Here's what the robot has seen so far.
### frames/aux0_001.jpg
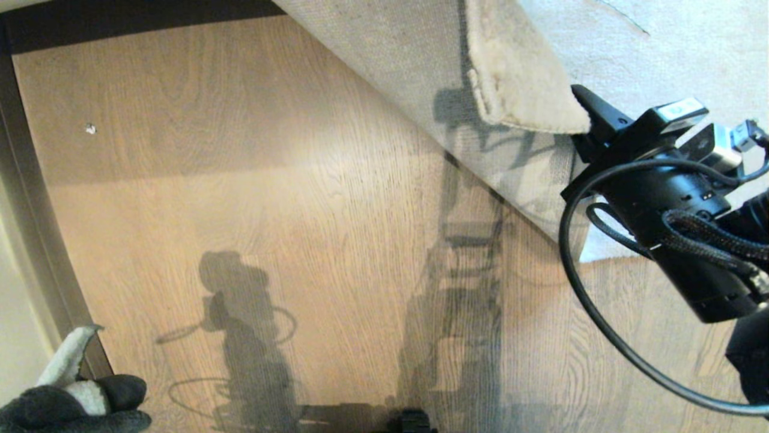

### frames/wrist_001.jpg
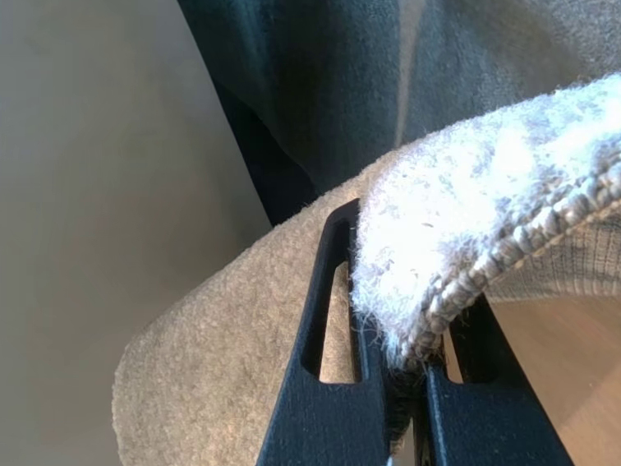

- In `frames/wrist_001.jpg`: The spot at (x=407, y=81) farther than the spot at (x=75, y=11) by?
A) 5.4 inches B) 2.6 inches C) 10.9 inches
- A
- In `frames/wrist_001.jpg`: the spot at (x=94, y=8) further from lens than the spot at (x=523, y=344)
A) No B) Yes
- A
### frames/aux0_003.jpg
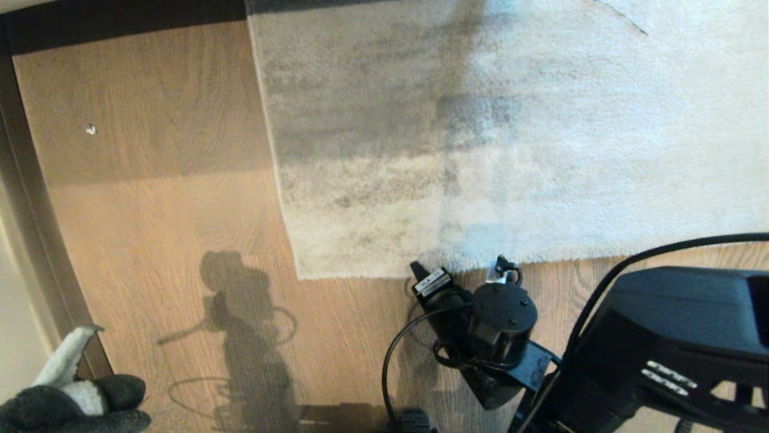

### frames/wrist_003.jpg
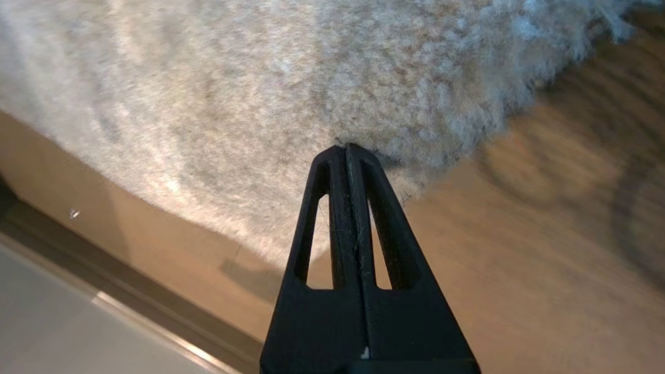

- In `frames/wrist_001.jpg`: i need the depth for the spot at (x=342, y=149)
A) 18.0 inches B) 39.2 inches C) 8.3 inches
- A
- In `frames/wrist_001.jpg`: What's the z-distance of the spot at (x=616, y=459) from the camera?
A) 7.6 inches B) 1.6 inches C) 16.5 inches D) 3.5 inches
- C
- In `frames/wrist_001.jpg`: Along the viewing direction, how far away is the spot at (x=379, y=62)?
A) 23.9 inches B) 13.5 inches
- B
